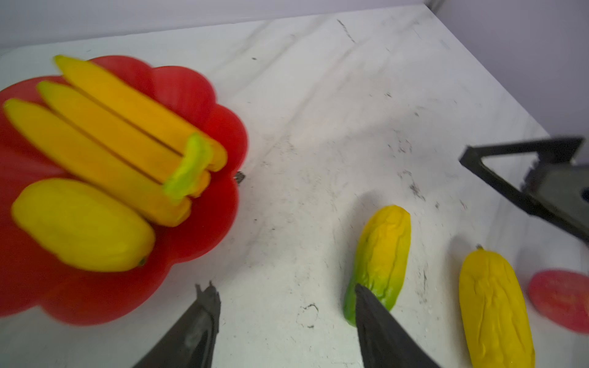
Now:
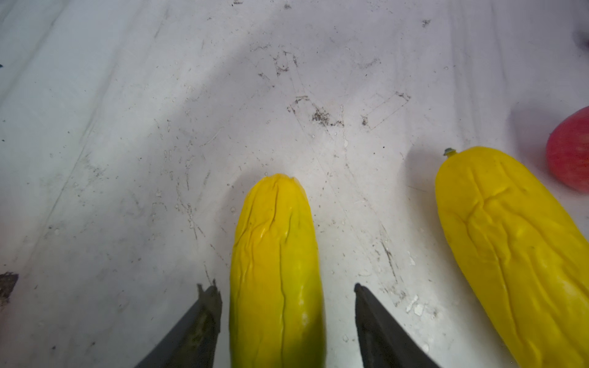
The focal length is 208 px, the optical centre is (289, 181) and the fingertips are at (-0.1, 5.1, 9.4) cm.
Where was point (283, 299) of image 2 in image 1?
[395, 257]
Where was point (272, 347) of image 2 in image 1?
[386, 272]
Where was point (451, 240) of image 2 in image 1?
[462, 286]
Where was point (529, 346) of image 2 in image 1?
[482, 346]
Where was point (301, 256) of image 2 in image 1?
[406, 247]
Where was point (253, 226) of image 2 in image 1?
[388, 222]
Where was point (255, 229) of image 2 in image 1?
[389, 224]
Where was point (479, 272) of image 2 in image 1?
[471, 305]
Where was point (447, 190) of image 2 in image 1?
[471, 263]
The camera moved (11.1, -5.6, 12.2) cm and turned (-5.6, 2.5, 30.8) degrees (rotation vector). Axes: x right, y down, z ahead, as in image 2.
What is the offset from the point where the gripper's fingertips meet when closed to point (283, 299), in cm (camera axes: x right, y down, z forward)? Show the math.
Same point in image 1: (395, 257)
Lens distortion: small
With the camera's turn undone = (395, 257) rotated by (5.6, -2.5, -30.8) degrees = (400, 175)
Disparity in y = 175 - 299 = -124 px
Pixels from centre = 175 - 181 = -6 px
Depth = (focal length * move down - pixels from centre * move ahead) / disparity = (208 * (-5.6) - (-6) * 12.2) / (-124) = (-1164.8 - (-73.2)) / (-124) = -1091.6 / (-124) = 8.8 cm
Right of the camera ~ -0.3 cm
Down from the camera ~ 4.7 cm
From the fingertips = (right, down, depth) - fingertips = (-0.3, 4.7, 8.8) - (-0.1, 5.1, 9.4) = (-0.2, -0.4, -0.6) cm
Between the fingers? yes
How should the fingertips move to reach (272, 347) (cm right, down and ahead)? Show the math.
Same point in image 1: (386, 272)
Lens distortion: small
With the camera's turn undone = (386, 272) rotated by (5.6, -2.5, -30.8) degrees = (399, 192)
Disparity in y = 192 - 347 = -155 px
Pixels from centre = 192 - 181 = 11 px
Depth = (focal length * move down - pixels from centre * move ahead) / disparity = (208 * (-5.6) - 11 * 12.2) / (-155) = (-1164.8 - 134.2) / (-155) = -1299 / (-155) = 8.4 cm
Right of the camera ~ -0.7 cm
Down from the camera ~ 6.3 cm
From the fingertips = (right, down, depth) - fingertips = (-0.7, 6.3, 8.4) - (-0.1, 5.1, 9.4) = (-0.6, 1.2, -1.0) cm
Between the fingers? yes
